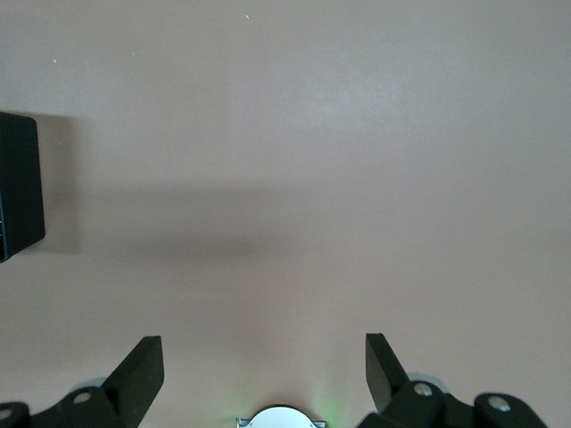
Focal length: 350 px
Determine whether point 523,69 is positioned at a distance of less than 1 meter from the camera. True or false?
true
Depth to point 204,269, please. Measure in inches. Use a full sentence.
The camera sees point 204,269 at a depth of 26.0 inches.
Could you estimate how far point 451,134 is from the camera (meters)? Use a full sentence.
Point 451,134 appears at a camera distance of 0.590 meters.
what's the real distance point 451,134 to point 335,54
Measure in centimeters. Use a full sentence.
Measured point to point, point 451,134 and point 335,54 are 24.1 centimeters apart.
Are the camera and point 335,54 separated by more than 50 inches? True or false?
false
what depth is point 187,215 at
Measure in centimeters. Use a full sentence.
From the lens, point 187,215 is about 63.6 centimeters away.
